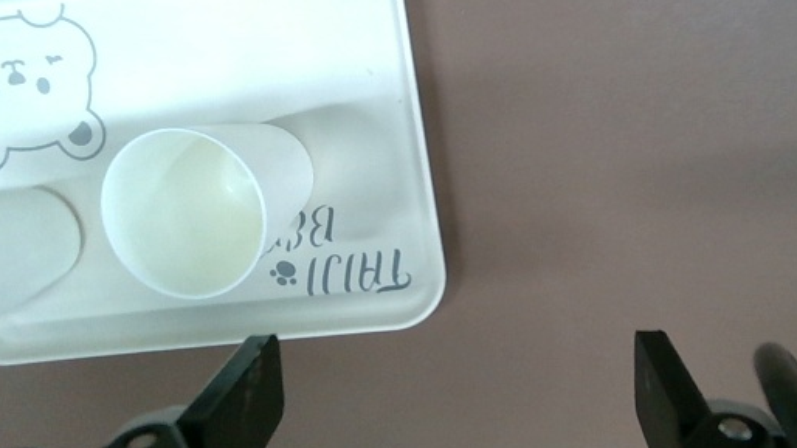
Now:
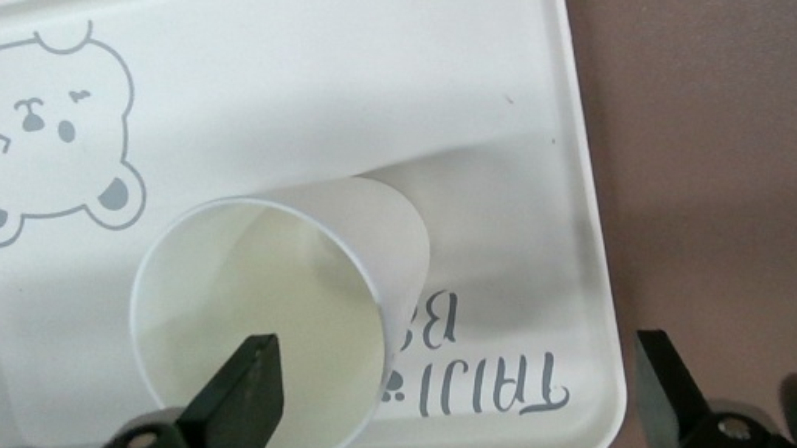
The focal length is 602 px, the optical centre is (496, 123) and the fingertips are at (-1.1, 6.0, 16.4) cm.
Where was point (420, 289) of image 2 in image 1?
[303, 201]
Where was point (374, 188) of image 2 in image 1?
[274, 132]
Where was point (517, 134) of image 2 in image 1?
[375, 95]
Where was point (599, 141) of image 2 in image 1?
[431, 103]
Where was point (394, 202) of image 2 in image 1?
[289, 142]
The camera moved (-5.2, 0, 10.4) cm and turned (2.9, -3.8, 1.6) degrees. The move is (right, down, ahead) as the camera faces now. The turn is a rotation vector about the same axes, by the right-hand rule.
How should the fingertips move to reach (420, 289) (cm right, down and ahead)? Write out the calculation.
In image 1: (303, 201)
Lens distortion: small
With the camera's turn undone = (303, 201) rotated by (-2.9, 3.8, -1.6) degrees = (347, 235)
Parallax in x = 347 - 420 = -73 px
Pixels from centre = 347 - 496 = -149 px
Depth = (focal length * move right - pixels from centre * move ahead) / parallax = (602 * (-5.2) - (-149) * 10.4) / (-73) = (-3130.4 - (-1549.6)) / (-73) = -1580.8 / (-73) = 21.7 cm
Right of the camera = (x - centre x) * depth / focal length = (420 - 496) * 21.7 / 602 = -2.7 cm
Down from the camera = (y - centre y) * depth / focal length = (289 - 123) * 21.7 / 602 = 6.0 cm
Offset = (right, down, depth) - fingertips = (-2.7, 6.0, 21.7) - (-1.1, 6.0, 16.4) = (-1.6, 0.0, 5.3) cm
Would closing now pinch that exact spot? no
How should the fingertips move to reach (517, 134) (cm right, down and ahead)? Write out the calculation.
In image 1: (375, 95)
Lens distortion: small
With the camera's turn undone = (375, 95) rotated by (-2.9, 3.8, -1.6) degrees = (416, 128)
Parallax in x = 416 - 517 = -101 px
Pixels from centre = 416 - 496 = -80 px
Depth = (focal length * move right - pixels from centre * move ahead) / parallax = (602 * (-5.2) - (-80) * 10.4) / (-101) = (-3130.4 - (-832)) / (-101) = -2298.4 / (-101) = 22.8 cm
Right of the camera = (x - centre x) * depth / focal length = (517 - 496) * 22.8 / 602 = 0.8 cm
Down from the camera = (y - centre y) * depth / focal length = (134 - 123) * 22.8 / 602 = 0.4 cm
Offset = (right, down, depth) - fingertips = (0.8, 0.4, 22.8) - (-1.1, 6.0, 16.4) = (1.9, -5.6, 6.4) cm
Would closing now pinch that exact spot? no
